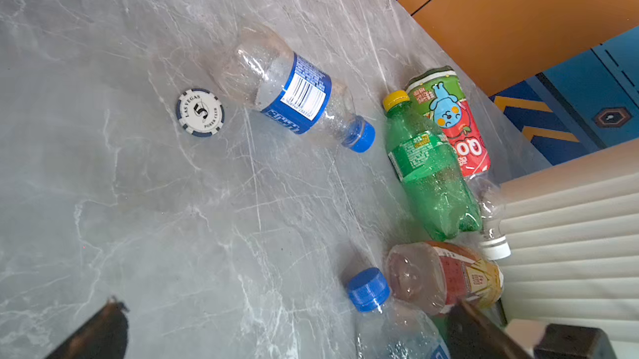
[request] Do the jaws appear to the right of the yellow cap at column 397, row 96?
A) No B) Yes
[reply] A) No
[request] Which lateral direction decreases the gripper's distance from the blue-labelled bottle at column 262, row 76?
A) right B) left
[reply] B) left
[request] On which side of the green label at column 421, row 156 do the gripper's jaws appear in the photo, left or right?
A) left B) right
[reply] A) left
